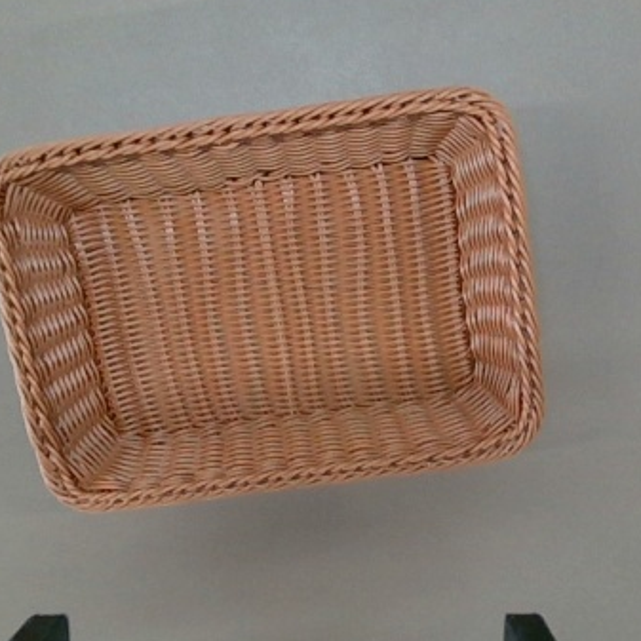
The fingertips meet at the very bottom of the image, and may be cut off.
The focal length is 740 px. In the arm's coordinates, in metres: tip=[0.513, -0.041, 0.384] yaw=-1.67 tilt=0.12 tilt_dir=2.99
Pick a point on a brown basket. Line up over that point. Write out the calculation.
Brown basket: pixel (267, 301)
Going straight down, the gripper lands at: (323, 330)
Gap right in the image ~ -0.040 m
Gap up in the image ~ 0.022 m
Image right, in the arm's axes = (cos(yaw), sin(yaw)) = (cos(-1.67), sin(-1.67)) = (-0.099, -0.995)
Image up, in the arm's axes = (-sin(yaw), cos(yaw)) = (0.995, -0.099)
Move = gap right * image right + gap up * image up = -0.040 * (-0.099, -0.995) + 0.022 * (0.995, -0.099) = (0.026, 0.038) m
Target = tip + move = (0.513, -0.041) + (0.026, 0.038) = (0.539, -0.003) m
Distance to move = sqrt(0.026**2 + 0.038**2) = 0.046 m
Lined up before the move (within 0.02 m)? 0.046 >= 0.02, so no
